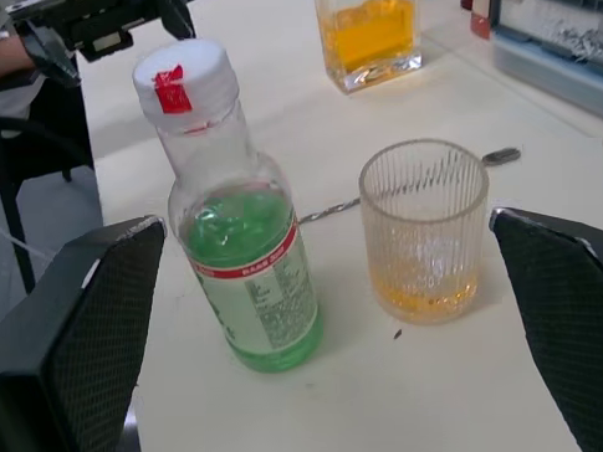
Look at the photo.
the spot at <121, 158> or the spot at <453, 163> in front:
spot at <453, 163>
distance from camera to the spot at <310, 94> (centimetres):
50.8
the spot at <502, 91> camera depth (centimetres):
45.8
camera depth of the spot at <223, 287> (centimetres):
23.8
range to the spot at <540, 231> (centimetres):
8.6
